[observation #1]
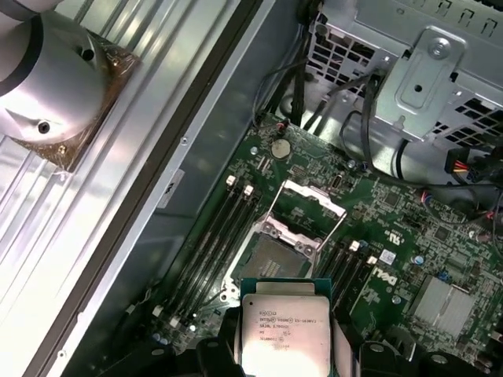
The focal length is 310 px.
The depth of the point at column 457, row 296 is 29.0 cm.
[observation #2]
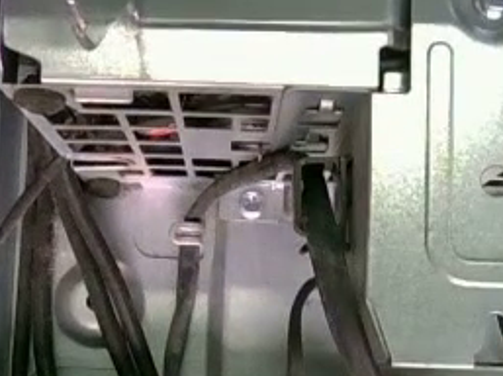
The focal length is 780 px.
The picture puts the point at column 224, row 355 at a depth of 23.6 cm.
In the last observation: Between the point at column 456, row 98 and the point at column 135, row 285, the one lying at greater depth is the point at column 135, row 285.
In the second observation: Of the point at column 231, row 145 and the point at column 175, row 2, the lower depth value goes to the point at column 175, row 2.
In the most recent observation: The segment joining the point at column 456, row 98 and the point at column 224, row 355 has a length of 11.7 cm.
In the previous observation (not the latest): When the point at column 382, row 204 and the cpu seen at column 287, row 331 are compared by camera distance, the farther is the point at column 382, row 204.
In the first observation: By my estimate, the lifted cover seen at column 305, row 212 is 31.7 cm from the camera.
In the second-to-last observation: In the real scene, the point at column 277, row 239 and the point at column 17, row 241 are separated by 30.7 cm, point to point.
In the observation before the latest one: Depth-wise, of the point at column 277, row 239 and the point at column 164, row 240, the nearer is the point at column 164, row 240.
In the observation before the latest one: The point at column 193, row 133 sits 17.8 cm from the camera.
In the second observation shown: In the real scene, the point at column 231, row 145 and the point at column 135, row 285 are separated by 6.6 cm, point to point.
